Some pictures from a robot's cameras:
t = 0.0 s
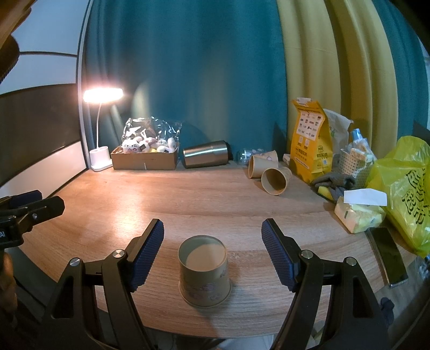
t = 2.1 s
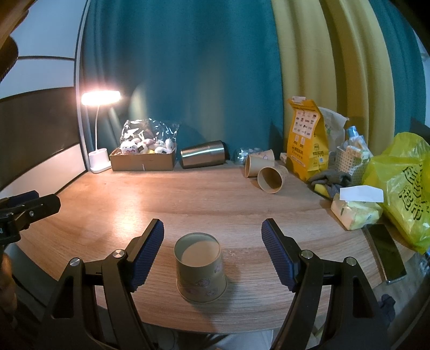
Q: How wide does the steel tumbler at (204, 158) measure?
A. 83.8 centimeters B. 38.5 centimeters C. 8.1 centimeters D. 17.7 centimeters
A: C
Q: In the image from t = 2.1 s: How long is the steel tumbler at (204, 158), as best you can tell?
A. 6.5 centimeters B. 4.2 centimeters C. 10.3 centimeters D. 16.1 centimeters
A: D
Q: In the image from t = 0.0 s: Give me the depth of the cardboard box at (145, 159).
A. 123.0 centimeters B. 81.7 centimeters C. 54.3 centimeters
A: C
